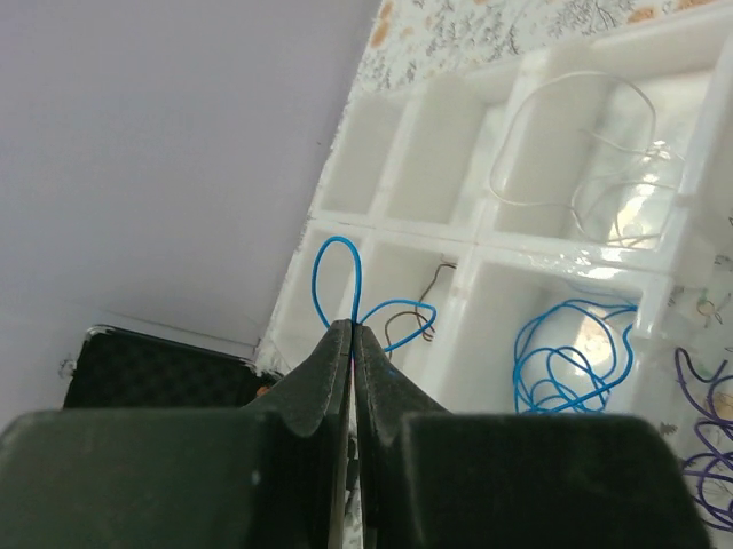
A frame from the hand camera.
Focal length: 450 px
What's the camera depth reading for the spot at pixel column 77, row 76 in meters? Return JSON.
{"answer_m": 0.52}
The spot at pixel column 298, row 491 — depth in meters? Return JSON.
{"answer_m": 0.05}
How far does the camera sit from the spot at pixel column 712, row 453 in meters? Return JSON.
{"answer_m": 0.24}
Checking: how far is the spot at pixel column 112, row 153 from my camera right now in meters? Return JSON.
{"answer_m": 0.55}
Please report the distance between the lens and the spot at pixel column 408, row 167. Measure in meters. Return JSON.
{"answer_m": 0.40}
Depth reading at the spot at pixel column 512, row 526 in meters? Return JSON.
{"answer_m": 0.03}
